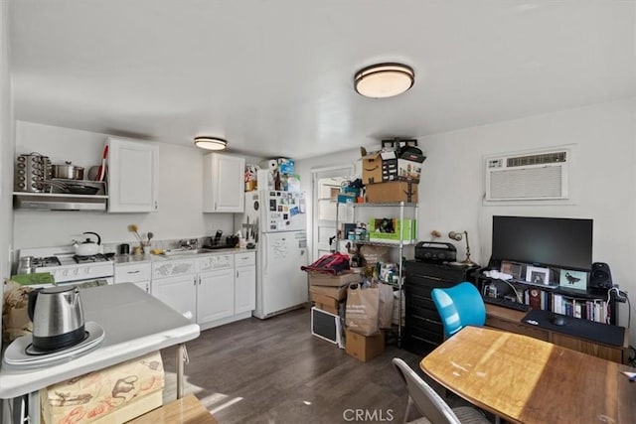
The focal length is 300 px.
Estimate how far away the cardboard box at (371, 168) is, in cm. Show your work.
Opposite edges: (372, 153), (372, 183)
Physical size ≈ 33.3 cm
Size in pixels = 183 - 153 = 30 px
Distance = focal length * physical size / size in pixels = 300 * 33.3 / 30 = 333.0 cm
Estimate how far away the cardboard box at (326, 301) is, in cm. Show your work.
Opposite edges: (311, 299), (339, 306)
Physical size ≈ 31.6 cm
Size in pixels = sqrt((339 - 311)^2 + (306 - 299)^2) = 29 px
Distance = focal length * physical size / size in pixels = 300 * 31.6 / 29 = 326.9 cm
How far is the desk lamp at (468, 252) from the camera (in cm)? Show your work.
Opposite edges: (457, 231), (465, 263)
Physical size ≈ 33.5 cm
Size in pixels = sqrt((465 - 457)^2 + (263 - 231)^2) = 33 px
Distance = focal length * physical size / size in pixels = 300 * 33.5 / 33 = 304.5 cm
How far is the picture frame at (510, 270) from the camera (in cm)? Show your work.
Opposite edges: (499, 269), (524, 269)
Physical size ≈ 21.7 cm
Size in pixels = 524 - 499 = 25 px
Distance = focal length * physical size / size in pixels = 300 * 21.7 / 25 = 260.4 cm
